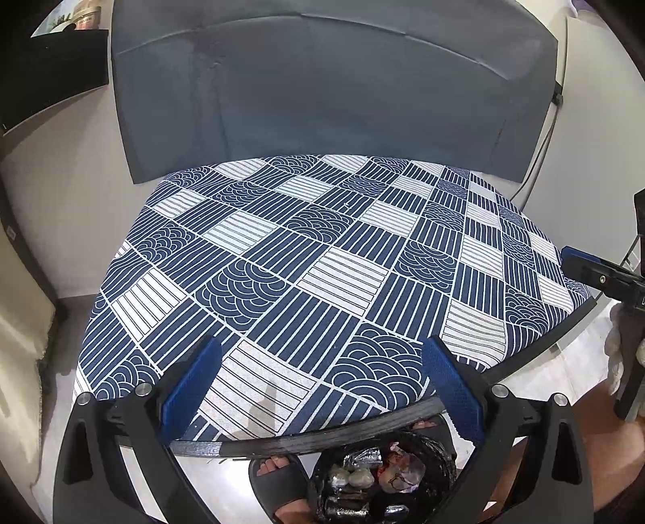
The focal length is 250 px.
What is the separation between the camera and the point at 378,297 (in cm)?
24.1

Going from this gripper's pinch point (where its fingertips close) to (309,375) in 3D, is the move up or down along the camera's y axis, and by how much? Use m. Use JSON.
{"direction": "down", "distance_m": 0.046}

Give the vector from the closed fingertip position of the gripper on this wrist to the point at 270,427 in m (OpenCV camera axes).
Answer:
(-0.036, 0.072, 0.011)

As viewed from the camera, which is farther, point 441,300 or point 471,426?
point 441,300

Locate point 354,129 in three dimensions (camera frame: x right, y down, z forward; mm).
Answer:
(65, -288, 456)

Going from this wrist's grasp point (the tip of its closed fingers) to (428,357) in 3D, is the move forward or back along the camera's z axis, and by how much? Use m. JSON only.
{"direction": "back", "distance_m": 0.028}

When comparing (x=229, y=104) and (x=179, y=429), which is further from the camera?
(x=229, y=104)

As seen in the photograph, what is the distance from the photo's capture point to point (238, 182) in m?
0.394

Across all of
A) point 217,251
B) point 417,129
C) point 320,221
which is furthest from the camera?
point 417,129

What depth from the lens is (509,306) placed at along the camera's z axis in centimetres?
23.9

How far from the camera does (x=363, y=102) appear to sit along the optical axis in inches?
16.34

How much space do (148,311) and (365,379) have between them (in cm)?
21.1

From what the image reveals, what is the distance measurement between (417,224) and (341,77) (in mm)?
317

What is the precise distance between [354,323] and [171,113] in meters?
0.486

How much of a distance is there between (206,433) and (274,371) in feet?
0.239

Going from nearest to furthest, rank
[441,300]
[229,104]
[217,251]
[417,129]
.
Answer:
[441,300], [217,251], [229,104], [417,129]

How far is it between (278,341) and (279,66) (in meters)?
0.448

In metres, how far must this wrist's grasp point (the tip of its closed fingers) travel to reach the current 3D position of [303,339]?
0.077

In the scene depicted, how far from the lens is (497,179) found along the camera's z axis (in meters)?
0.608

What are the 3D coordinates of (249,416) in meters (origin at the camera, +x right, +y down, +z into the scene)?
(-0.052, 0.103, 0.146)

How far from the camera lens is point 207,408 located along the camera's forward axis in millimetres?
146

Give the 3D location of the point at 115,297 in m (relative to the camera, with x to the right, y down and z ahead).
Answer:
(-0.234, 0.031, 0.205)

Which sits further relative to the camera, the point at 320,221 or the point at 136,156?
the point at 136,156

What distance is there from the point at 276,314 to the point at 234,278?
6.4 centimetres

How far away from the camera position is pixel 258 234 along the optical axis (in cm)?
29.9

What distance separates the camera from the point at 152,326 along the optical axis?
190 mm

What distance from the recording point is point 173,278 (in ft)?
0.771
